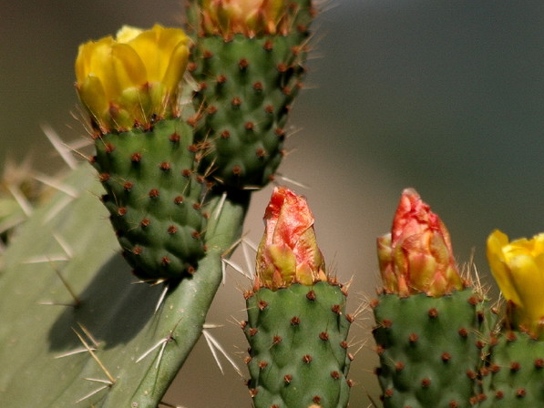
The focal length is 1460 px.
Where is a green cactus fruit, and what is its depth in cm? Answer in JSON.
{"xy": [247, 86], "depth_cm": 53.6}
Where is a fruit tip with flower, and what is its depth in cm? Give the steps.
Position in the image: (417, 252)
Edges: (404, 190), (429, 296)
Span in the image = sqrt((429 - 404)^2 + (296 - 190)^2) = 109 px
Physical span ≈ 3.6 cm
Distance = focal length * physical span / span in the image = 1460 * 3.6 / 109 = 48.2 cm
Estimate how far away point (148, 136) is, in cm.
50.8
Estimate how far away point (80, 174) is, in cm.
67.4
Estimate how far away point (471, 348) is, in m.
0.47
